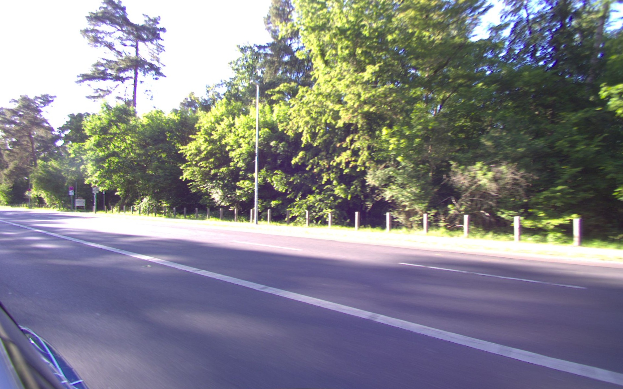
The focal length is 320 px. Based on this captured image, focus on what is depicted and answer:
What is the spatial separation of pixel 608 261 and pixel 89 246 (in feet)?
46.2

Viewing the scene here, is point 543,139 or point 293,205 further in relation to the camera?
point 293,205

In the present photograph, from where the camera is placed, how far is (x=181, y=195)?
3137 centimetres

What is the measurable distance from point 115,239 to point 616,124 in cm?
2273

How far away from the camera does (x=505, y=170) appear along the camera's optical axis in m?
12.4

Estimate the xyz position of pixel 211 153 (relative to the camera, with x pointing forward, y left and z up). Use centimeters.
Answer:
(2431, 714, 292)

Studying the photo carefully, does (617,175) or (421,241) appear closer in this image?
(421,241)

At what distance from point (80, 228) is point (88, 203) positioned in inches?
1460

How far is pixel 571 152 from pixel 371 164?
29.5 ft

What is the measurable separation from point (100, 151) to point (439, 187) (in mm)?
32182

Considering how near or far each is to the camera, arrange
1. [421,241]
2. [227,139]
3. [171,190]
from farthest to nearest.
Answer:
[171,190], [227,139], [421,241]

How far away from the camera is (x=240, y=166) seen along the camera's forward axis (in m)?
21.7

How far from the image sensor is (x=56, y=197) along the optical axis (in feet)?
167

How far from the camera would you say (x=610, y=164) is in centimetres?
1219

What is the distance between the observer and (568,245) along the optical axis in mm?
11356

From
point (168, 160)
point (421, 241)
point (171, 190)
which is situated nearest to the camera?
point (421, 241)

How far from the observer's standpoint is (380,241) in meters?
11.1

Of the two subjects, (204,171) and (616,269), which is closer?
(616,269)

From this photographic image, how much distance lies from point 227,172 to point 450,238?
15305 millimetres

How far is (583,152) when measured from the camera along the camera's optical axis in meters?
12.7

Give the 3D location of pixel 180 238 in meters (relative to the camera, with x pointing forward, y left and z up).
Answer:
(12.22, 4.75, -1.66)

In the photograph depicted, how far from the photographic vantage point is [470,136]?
57.6ft

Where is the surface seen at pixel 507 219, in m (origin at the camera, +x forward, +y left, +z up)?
(15.01, -9.34, -1.19)
